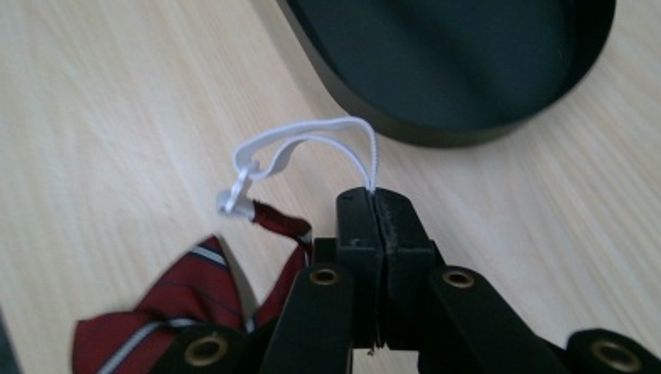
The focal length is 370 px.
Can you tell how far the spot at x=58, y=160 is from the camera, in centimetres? roughly 19.7 centimetres
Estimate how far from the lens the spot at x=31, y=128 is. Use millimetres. roughly 201 millimetres
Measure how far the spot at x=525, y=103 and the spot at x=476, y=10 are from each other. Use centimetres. roughly 6.0 centimetres
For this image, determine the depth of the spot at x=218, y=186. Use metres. roughly 0.193 metres
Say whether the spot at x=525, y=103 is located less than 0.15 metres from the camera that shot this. nope
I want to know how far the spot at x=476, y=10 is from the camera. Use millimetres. roughly 207 millimetres
